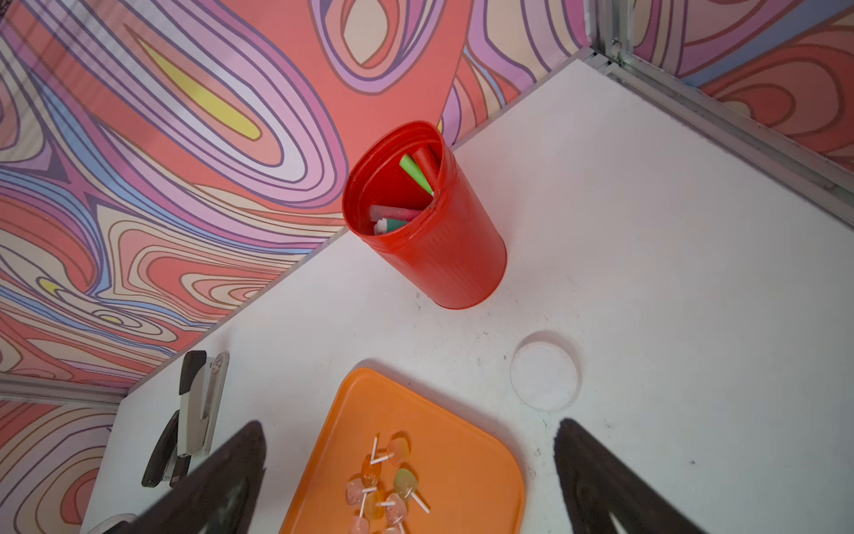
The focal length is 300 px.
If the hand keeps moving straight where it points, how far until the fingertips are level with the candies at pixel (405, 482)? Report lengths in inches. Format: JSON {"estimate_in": 4.2}
